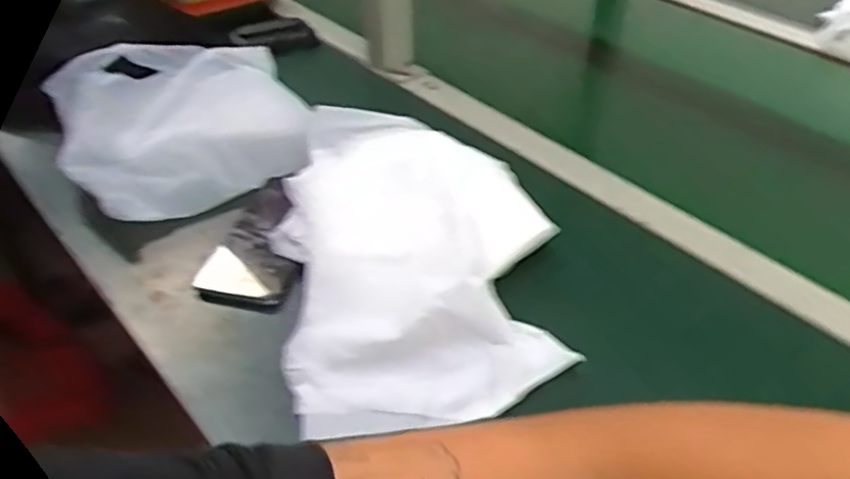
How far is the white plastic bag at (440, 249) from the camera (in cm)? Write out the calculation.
Edge pixels: (374, 111), (374, 435)
True size ≈ 27.0 cm
Apparent size = 435 − 111 = 324 px
Focal length ≈ 720 px
Distance = focal length × true size ÷ apparent size = 720 × 27.0 ÷ 324 = 60.0 cm
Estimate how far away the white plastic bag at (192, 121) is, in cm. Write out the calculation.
Edge pixels: (55, 111), (310, 111)
True size ≈ 26.1 cm
Apparent size = 310 − 55 = 255 px
Distance = focal length × true size ÷ apparent size = 720 × 26.1 ÷ 255 = 73.7 cm
